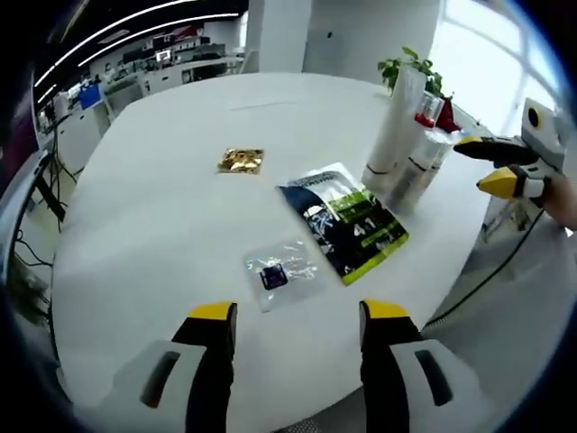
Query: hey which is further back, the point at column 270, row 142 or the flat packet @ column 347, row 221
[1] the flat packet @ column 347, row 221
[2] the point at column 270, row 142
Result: 2
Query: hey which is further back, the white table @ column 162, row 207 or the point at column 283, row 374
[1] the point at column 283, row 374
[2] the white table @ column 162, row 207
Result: 2
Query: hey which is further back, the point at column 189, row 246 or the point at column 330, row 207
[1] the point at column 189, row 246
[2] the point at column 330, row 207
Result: 2
